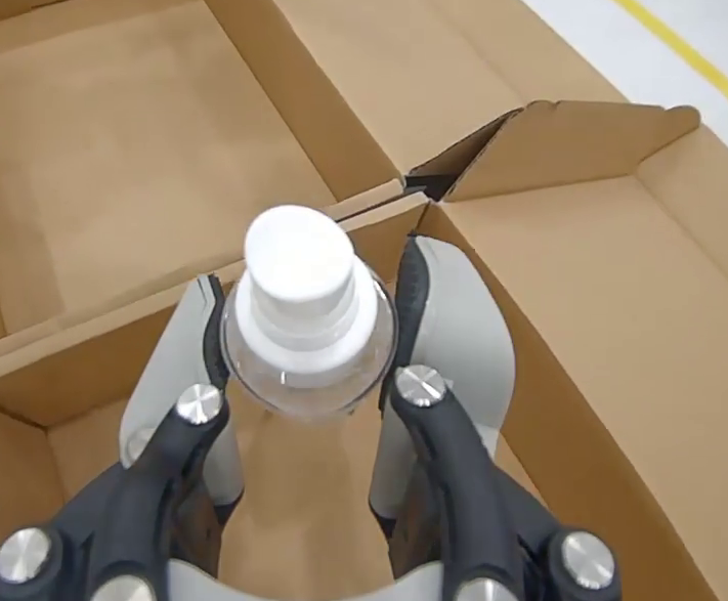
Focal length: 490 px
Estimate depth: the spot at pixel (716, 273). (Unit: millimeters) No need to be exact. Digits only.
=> 324
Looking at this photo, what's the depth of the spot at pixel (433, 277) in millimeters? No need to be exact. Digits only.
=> 111
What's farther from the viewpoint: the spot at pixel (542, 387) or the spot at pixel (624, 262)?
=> spot at pixel (624, 262)
